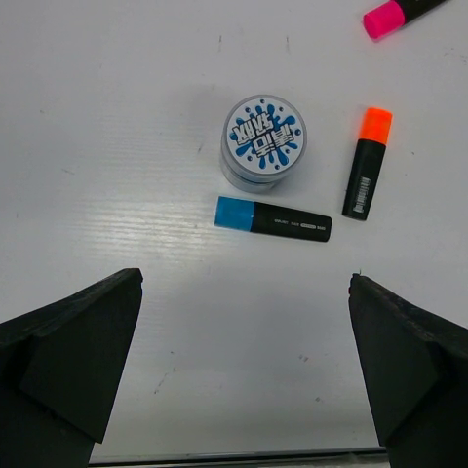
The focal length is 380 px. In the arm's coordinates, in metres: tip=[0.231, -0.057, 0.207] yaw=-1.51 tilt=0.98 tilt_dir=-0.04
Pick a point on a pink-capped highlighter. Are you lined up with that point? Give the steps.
Pink-capped highlighter: at (396, 14)
Going straight down, the gripper lands at: (220, 276)
Offset right in the picture ≈ 0.160 m
Offset up in the picture ≈ 0.250 m
Picture right, in the arm's axes = (cos(yaw), sin(yaw)) = (cos(-1.51), sin(-1.51)) = (0.061, -0.998)
Picture up, in the arm's axes = (-sin(yaw), cos(yaw)) = (0.998, 0.061)
Move = offset right · picture right + offset up · picture up = 0.160 · (0.061, -0.998) + 0.250 · (0.998, 0.061) = (0.259, -0.144) m
New position = tip + move = (0.231, -0.057) + (0.259, -0.144) = (0.490, -0.201) m
Distance to move = √(0.259² + (-0.144)²) = 0.296 m
Lined up (within 0.02 m)? 0.296 ≥ 0.02, so no
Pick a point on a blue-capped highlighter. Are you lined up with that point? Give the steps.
Blue-capped highlighter: at (244, 214)
Going straight down, the gripper lands at: (220, 276)
Offset right in the picture ≈ 0.018 m
Offset up in the picture ≈ 0.053 m
Picture right, in the arm's axes = (cos(yaw), sin(yaw)) = (cos(-1.51), sin(-1.51)) = (0.061, -0.998)
Picture up, in the arm's axes = (-sin(yaw), cos(yaw)) = (0.998, 0.061)
Move = offset right · picture right + offset up · picture up = 0.018 · (0.061, -0.998) + 0.053 · (0.998, 0.061) = (0.054, -0.015) m
New position = tip + move = (0.231, -0.057) + (0.054, -0.015) = (0.285, -0.072) m
Distance to move = √(0.054² + (-0.015)²) = 0.056 m
Lined up (within 0.02 m)? 0.056 ≥ 0.02, so no
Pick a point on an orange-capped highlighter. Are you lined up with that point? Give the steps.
Orange-capped highlighter: at (376, 126)
Going straight down, the gripper lands at: (220, 276)
Offset right in the picture ≈ 0.140 m
Offset up in the picture ≈ 0.139 m
Picture right, in the arm's axes = (cos(yaw), sin(yaw)) = (cos(-1.51), sin(-1.51)) = (0.061, -0.998)
Picture up, in the arm's axes = (-sin(yaw), cos(yaw)) = (0.998, 0.061)
Move = offset right · picture right + offset up · picture up = 0.140 · (0.061, -0.998) + 0.139 · (0.998, 0.061) = (0.147, -0.131) m
New position = tip + move = (0.231, -0.057) + (0.147, -0.131) = (0.378, -0.188) m
Distance to move = √(0.147² + (-0.131)²) = 0.197 m
Lined up (within 0.02 m)? 0.197 ≥ 0.02, so no
